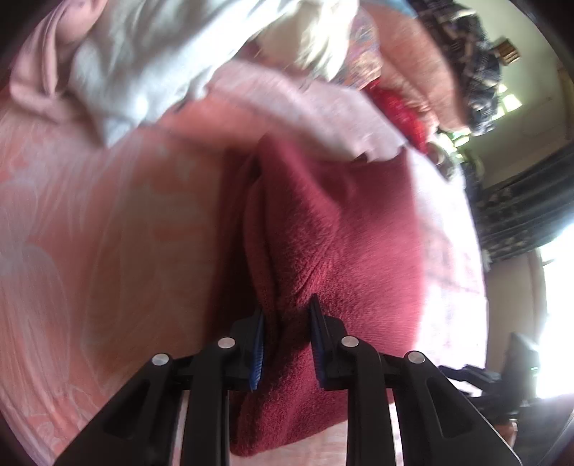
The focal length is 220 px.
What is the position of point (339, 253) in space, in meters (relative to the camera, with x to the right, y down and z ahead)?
(0.036, 0.007, 0.147)

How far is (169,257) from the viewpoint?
16.8cm

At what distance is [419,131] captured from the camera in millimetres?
518

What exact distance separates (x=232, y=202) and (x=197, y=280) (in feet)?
0.268

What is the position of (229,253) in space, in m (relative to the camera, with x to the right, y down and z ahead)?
(-0.050, 0.009, 0.188)

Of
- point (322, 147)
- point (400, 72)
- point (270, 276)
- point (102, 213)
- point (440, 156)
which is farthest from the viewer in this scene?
point (440, 156)

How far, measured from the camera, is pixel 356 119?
40.1 cm

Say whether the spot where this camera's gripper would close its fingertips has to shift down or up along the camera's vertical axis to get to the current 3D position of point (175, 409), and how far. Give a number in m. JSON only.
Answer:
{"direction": "down", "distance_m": 0.020}

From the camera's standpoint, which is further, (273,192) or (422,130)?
(422,130)

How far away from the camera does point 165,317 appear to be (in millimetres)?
151

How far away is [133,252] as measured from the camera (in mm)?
153

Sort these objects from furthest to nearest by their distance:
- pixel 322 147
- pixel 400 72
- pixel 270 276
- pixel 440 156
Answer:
pixel 440 156
pixel 400 72
pixel 322 147
pixel 270 276

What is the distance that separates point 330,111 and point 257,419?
450mm

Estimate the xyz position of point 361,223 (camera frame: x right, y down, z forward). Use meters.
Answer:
(0.060, -0.016, 0.169)

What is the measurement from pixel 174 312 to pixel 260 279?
0.090 meters

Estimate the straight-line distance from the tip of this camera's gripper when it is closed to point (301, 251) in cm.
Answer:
3.2

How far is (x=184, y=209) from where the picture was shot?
0.185 m

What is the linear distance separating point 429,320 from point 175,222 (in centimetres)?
41.0

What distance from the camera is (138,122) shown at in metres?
0.160

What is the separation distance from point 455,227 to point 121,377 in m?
0.779

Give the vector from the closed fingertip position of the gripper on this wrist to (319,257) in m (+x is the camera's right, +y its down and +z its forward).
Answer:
(0.021, -0.026, 0.004)

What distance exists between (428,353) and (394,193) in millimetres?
296

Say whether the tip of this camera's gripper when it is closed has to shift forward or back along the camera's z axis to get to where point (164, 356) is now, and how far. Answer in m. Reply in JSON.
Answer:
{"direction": "back", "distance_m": 0.069}

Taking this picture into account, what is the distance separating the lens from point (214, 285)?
0.178 m

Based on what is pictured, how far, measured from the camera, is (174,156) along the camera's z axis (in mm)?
194

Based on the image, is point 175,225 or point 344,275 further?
point 175,225
